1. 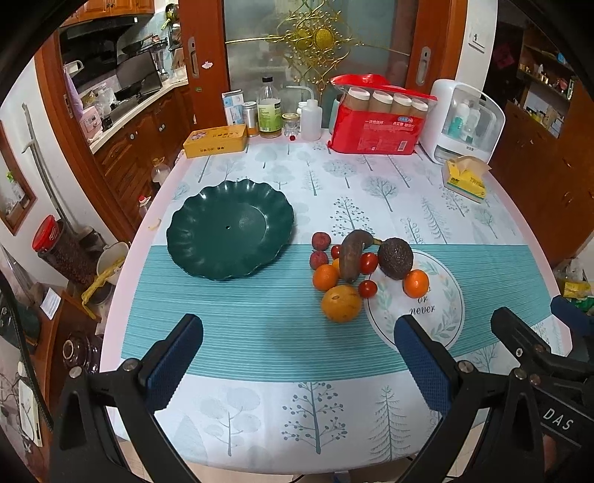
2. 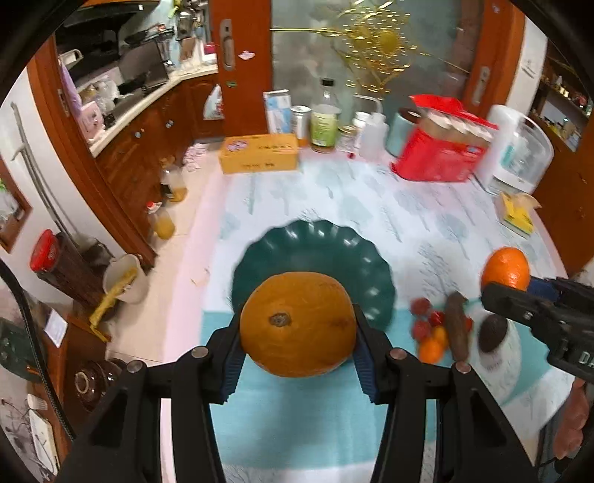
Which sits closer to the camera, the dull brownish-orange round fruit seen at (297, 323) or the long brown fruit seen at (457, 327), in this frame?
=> The dull brownish-orange round fruit
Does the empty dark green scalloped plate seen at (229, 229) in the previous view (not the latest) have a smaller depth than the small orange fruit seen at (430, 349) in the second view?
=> Nope
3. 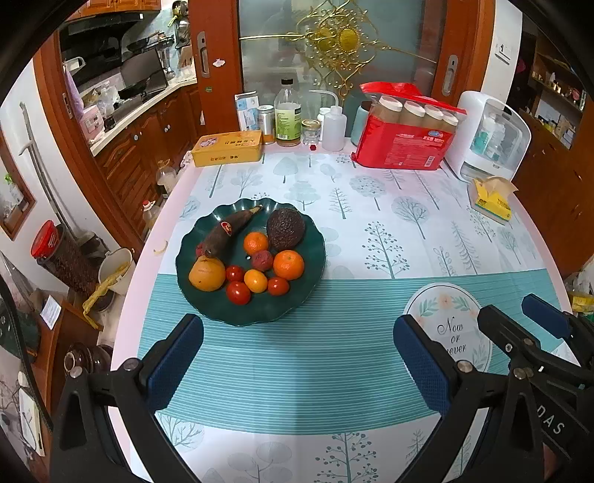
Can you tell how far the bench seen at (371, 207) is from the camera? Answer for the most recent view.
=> 44.9 cm
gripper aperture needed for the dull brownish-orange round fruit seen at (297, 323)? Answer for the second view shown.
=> 5.1 cm
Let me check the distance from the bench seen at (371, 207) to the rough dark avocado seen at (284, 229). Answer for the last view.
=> 21.2 cm
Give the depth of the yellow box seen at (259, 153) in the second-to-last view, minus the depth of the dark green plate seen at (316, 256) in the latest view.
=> 11.4 cm
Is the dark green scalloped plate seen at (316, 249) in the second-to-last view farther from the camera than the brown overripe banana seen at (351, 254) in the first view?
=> Yep
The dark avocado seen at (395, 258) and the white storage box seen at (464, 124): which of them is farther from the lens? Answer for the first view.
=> The white storage box
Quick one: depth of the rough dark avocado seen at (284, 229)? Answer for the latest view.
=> 33.9 cm
